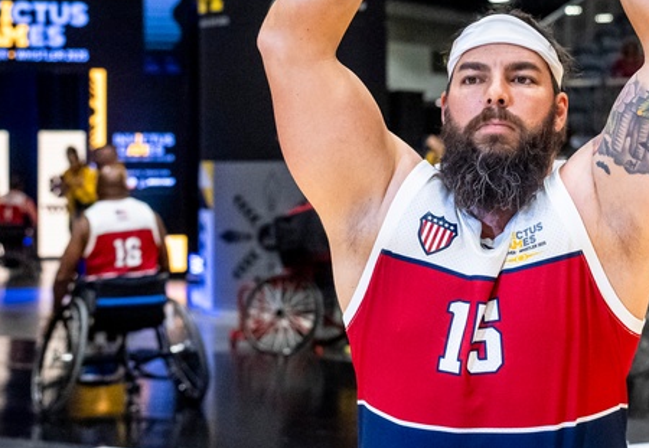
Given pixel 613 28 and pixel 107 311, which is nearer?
pixel 107 311

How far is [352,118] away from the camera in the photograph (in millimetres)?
2883

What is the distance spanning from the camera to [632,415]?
8.47 metres

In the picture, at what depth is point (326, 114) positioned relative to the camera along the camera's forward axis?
2866mm

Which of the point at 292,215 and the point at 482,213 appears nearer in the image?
the point at 482,213

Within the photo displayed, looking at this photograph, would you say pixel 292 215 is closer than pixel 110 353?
No

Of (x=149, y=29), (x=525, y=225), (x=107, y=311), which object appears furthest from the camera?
(x=149, y=29)

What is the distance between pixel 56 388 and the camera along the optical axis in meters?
8.78

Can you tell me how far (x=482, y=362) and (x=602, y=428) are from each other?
25cm

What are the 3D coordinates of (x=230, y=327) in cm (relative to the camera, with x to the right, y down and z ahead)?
(-81, 90, 1324)

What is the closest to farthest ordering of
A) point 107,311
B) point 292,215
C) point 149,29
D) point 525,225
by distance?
1. point 525,225
2. point 107,311
3. point 292,215
4. point 149,29

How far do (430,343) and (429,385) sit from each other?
0.08 meters

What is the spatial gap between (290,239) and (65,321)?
2876 millimetres

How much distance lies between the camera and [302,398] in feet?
31.4

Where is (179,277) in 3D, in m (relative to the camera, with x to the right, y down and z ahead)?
(-1.84, 0.68, 19.47)

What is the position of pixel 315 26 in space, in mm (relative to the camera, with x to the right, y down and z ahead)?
(-18, -379, 2877)

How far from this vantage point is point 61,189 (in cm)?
2013

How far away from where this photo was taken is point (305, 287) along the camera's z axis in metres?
11.7

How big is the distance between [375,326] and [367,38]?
986 cm

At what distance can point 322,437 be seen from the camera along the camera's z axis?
8.22 meters

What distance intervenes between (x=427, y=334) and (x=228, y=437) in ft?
18.6

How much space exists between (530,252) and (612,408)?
0.33 m

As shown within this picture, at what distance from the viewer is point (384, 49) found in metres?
12.9
